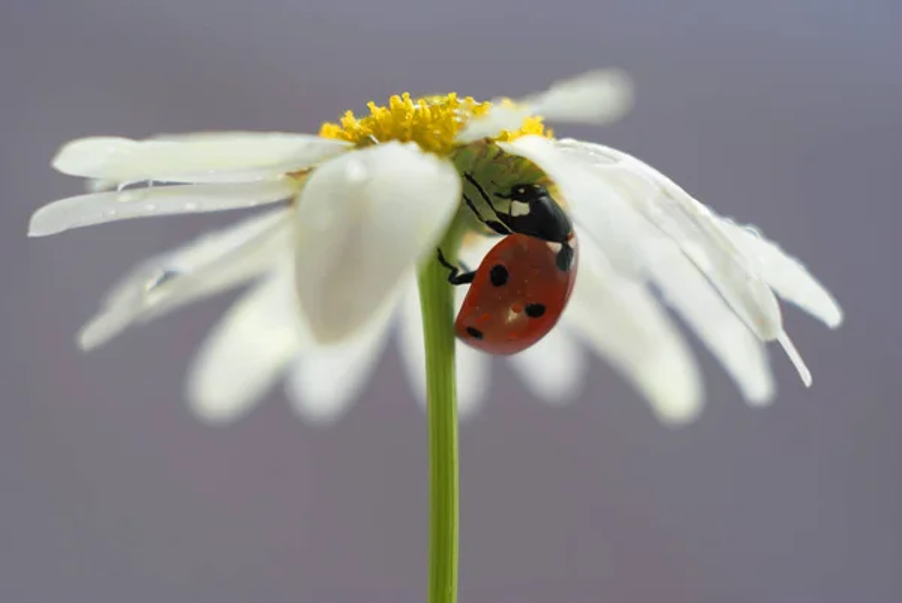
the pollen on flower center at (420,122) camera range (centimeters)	5
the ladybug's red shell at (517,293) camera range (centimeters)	5
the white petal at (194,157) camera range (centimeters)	4
